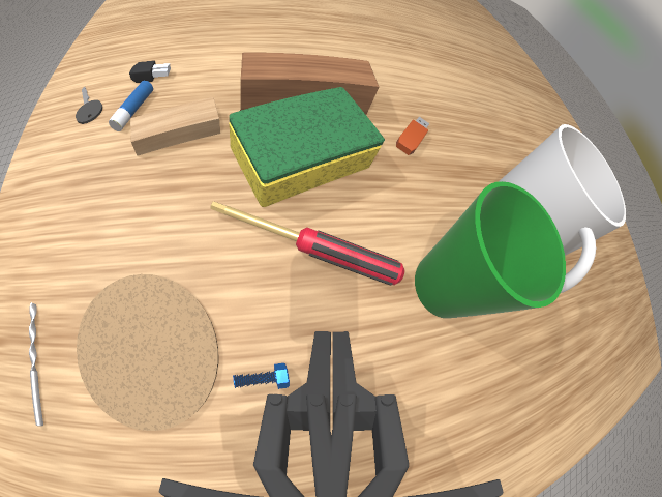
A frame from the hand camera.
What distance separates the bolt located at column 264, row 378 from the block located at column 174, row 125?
My estimate is 0.179 m.
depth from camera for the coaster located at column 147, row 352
It's about 0.149 m away.
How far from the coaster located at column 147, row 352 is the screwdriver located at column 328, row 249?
Around 0.124 m, point to point.
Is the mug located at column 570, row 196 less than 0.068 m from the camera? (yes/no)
no
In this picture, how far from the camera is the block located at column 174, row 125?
That's 0.191 m.
